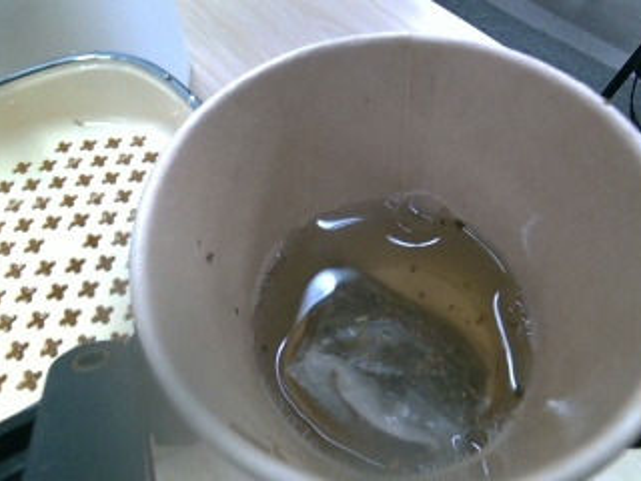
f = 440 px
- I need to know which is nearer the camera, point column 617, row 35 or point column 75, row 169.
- Point column 75, row 169.
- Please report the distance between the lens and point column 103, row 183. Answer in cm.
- 18.9 cm.
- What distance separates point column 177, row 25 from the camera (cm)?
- 35.0 cm.
